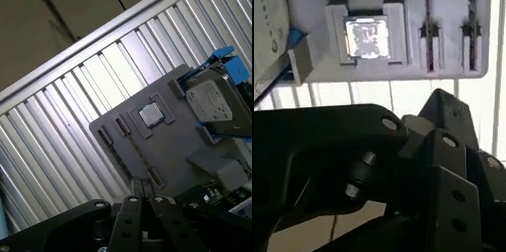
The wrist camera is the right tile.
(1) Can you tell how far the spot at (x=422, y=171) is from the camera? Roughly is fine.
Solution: I'd estimate 10 cm.
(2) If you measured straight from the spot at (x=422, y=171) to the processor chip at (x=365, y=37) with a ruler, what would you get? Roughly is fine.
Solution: Somewhere around 26 cm.
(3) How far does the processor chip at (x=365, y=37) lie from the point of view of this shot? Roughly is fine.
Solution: The processor chip at (x=365, y=37) sits about 34 cm away.
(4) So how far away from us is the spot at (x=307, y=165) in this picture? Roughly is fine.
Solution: The spot at (x=307, y=165) sits about 9 cm away.
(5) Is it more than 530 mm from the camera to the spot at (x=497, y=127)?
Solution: No
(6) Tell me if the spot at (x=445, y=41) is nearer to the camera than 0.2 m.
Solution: No
